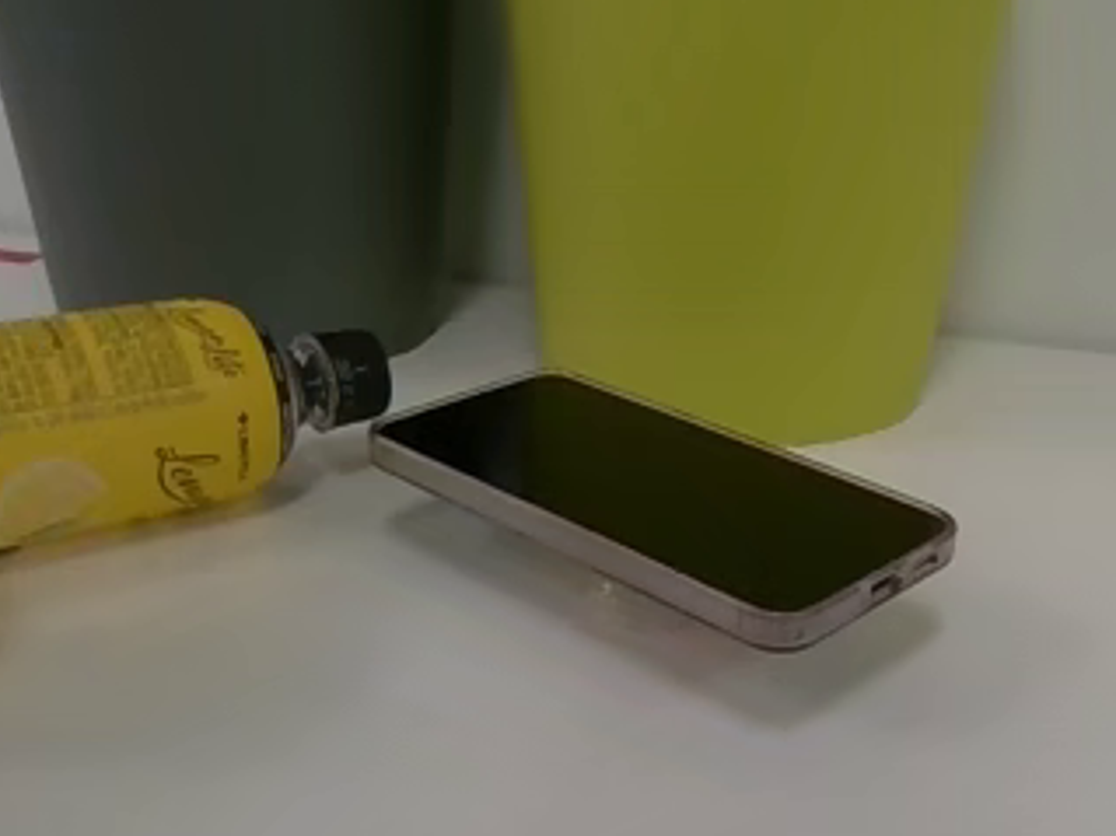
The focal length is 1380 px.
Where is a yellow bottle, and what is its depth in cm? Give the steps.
Position in the image: (99, 428)
Opposite edges: (138, 305), (168, 520)
Size in pixels = √((168 − 138)² + (520 − 305)²) = 217 px
Actual size ≈ 6.5 cm
Depth = focal length × actual size ÷ size in pixels = 1380 × 6.5 ÷ 217 = 41.3 cm
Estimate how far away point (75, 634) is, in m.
0.366
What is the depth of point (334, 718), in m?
0.338
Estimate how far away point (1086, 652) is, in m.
0.390
